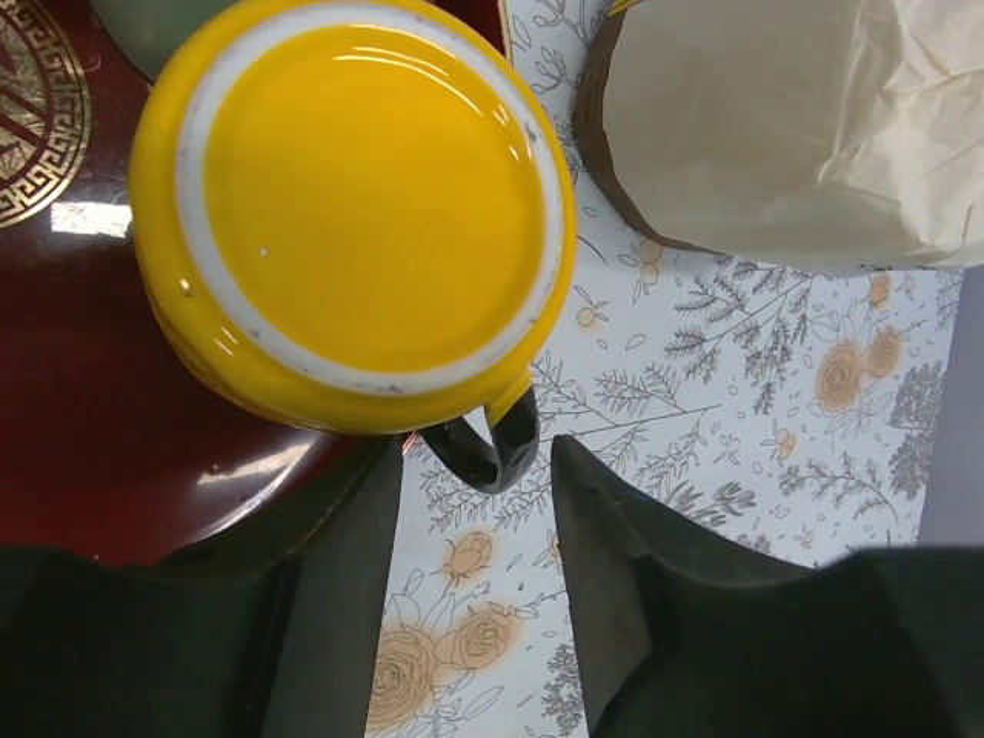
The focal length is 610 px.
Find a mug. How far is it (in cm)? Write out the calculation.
Pixel: (354, 191)
Endpoints: (130, 180), (571, 270)
Size in pixels = √((571 − 130)² + (270 − 180)²) = 450 px
Actual size ≈ 8.1 cm
Distance from the camera = focal length × actual size / size in pixels = 610 × 8.1 / 450 = 11.0 cm
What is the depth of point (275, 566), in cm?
6.8
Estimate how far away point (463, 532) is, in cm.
23.7
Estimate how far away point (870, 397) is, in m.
0.349
